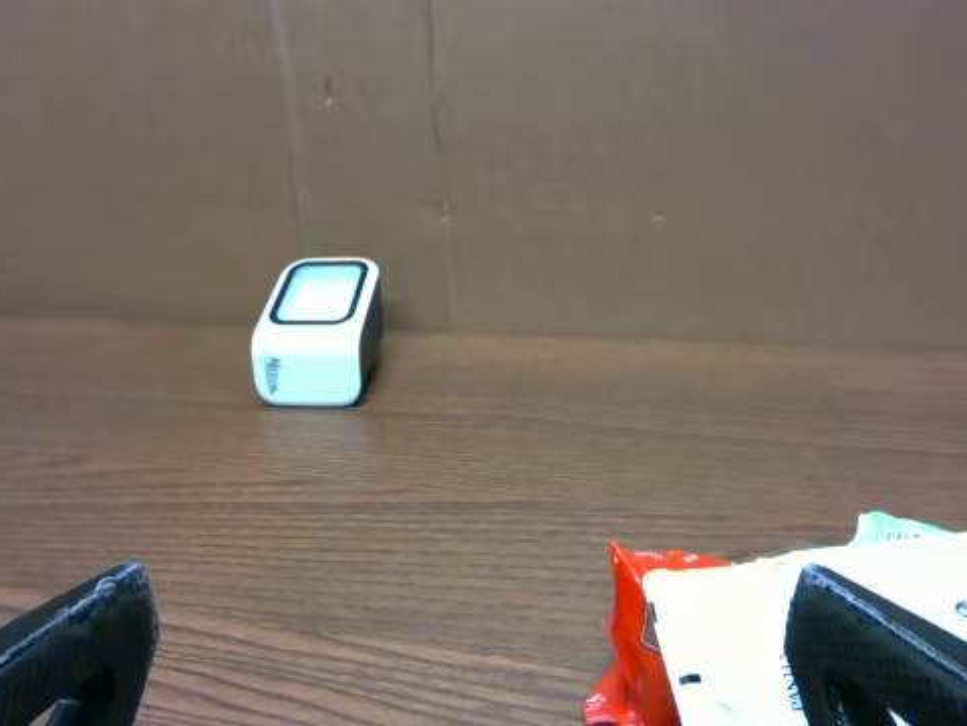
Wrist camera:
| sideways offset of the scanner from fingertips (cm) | left: 12.0 |
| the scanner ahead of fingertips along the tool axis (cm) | 40.7 |
